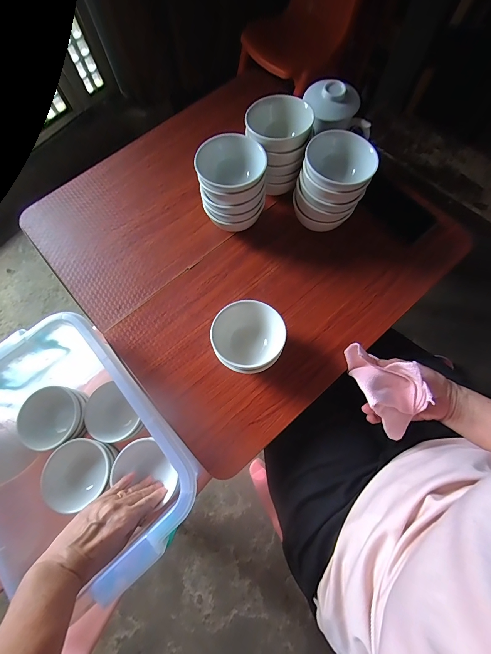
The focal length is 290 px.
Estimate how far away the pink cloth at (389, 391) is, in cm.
41.0
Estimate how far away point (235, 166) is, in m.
0.402
